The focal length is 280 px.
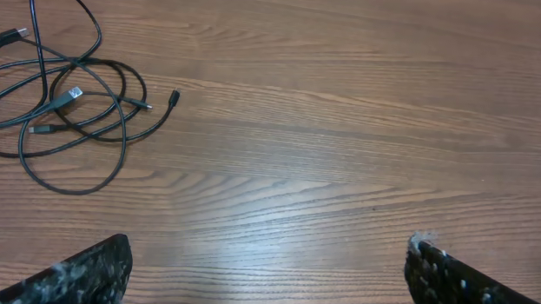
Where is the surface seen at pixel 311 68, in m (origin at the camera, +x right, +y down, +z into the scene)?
(0.074, -0.151, 0.508)

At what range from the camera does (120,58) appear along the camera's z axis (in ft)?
1.476

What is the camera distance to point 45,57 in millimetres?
429

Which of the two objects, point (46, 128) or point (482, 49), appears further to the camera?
point (482, 49)

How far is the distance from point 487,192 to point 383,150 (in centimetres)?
19.0

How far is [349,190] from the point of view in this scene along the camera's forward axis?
16.64 inches

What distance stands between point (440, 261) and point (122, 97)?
442mm

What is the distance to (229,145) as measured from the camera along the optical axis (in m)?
0.420

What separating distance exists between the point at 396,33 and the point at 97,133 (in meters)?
0.587

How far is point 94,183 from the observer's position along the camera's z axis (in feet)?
1.195

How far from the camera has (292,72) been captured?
0.497m

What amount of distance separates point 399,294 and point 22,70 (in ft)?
2.037

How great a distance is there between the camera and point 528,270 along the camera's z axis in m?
0.417

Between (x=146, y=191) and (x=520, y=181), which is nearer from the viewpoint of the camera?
(x=146, y=191)

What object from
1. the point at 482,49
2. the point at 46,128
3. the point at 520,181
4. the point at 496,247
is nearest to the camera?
the point at 46,128

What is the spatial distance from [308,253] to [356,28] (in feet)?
1.491

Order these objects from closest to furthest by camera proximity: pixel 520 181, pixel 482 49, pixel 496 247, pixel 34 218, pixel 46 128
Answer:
pixel 34 218, pixel 46 128, pixel 496 247, pixel 520 181, pixel 482 49

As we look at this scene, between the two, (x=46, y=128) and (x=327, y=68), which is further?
(x=327, y=68)

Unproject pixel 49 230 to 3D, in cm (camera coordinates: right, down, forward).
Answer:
(-26.2, 9.4, 33.4)

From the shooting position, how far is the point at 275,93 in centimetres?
47.2

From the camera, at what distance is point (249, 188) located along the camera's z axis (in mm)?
398

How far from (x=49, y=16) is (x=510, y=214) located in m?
0.820

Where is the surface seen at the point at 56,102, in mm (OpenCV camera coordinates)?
(-287, -67, 378)
